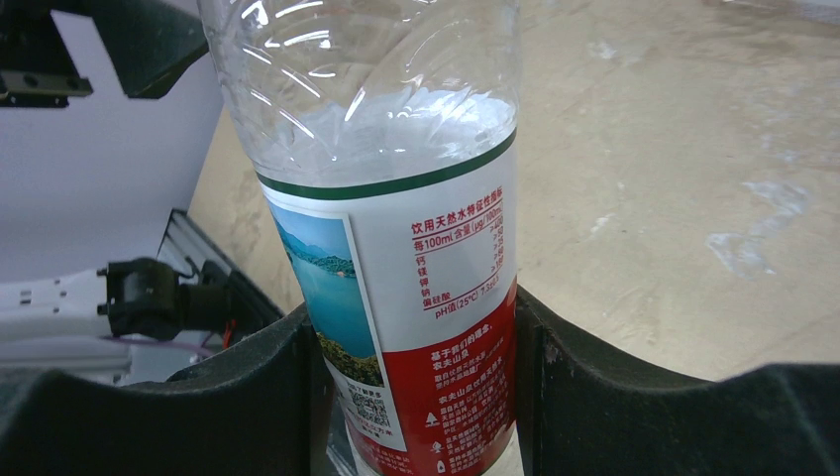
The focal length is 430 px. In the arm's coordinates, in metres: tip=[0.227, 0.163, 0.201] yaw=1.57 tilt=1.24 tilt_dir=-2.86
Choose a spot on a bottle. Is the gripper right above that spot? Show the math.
Bottle: pixel (371, 83)
Where the gripper would land: (602, 318)
Offset right in the image ≈ 0.048 m (measured in the arm's xy plane; from this camera angle, the point appears left of the landing spot)
Offset up in the image ≈ 0.023 m
Image right, in the arm's axes = (cos(yaw), sin(yaw)) = (cos(1.57), sin(1.57)) = (0.001, 1.000)
Image up, in the arm's axes = (-sin(yaw), cos(yaw)) = (-1.000, 0.001)
Move = offset right · image right + offset up · image up = 0.048 · (0.001, 1.000) + 0.023 · (-1.000, 0.001) = (-0.023, 0.048) m
New position = tip + move = (0.227, 0.163) + (-0.023, 0.048) = (0.204, 0.211) m
Length of the move = √((-0.023)² + 0.048²) = 0.053 m
Lined up (within 0.02 m)? 0.053 ≥ 0.02, so no
